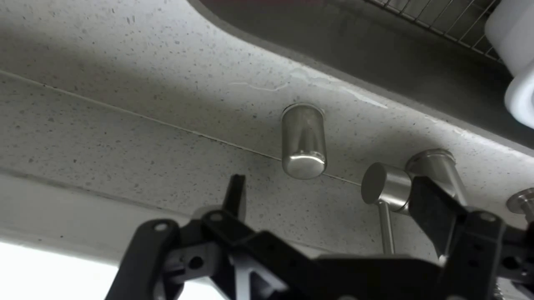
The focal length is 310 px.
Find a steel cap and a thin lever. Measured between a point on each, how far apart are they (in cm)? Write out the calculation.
Steel cap: at (304, 142), depth: about 27.7 cm
Thin lever: at (386, 226), depth: about 28.3 cm
Difference in the image plane: about 10.9 cm
Depth difference = 28.3 - 27.7 = 0.6 cm
Distance = sqrt(difference in the image plane^2 + depth difference^2) = sqrt(10.9^2 + 0.6^2) = 10.9 cm
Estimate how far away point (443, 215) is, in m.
0.130
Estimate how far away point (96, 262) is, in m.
0.206
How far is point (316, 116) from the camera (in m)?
0.300
